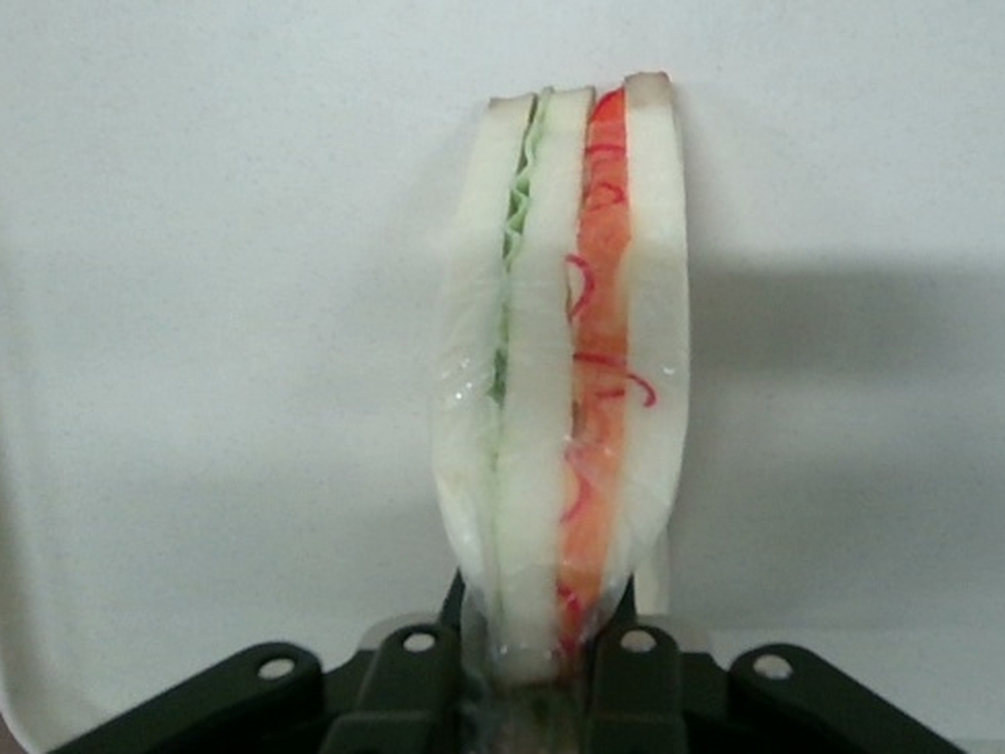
Operator: Is the sandwich's width under 7cm? Format: JSON
Robot: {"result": true}
Operator: Guess how far the sandwich is from the lens. Measure in cm. Format: JSON
Robot: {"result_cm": 14.0}
